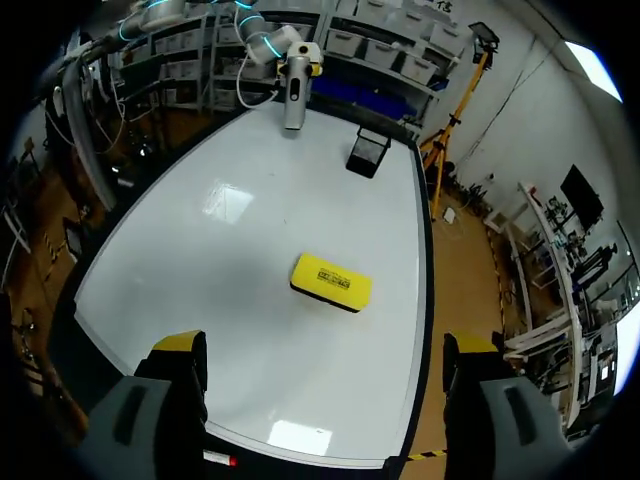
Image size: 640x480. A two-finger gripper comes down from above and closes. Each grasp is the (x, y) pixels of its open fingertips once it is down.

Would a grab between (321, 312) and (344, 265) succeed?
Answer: Yes

